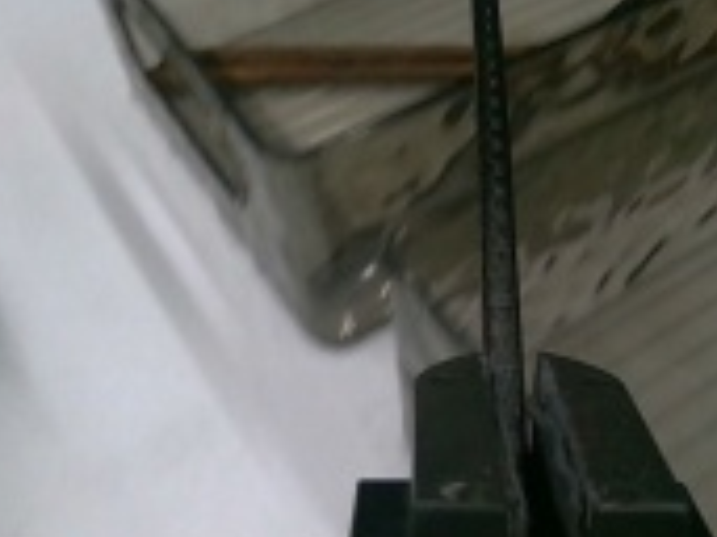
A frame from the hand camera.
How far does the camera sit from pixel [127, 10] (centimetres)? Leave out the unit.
27
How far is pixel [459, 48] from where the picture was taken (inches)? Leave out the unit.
13
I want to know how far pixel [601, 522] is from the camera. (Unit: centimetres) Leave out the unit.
7
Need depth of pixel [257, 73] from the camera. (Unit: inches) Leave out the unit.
13
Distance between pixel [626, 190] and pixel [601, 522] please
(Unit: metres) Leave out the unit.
0.18
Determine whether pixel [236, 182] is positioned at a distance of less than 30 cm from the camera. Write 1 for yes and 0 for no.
1
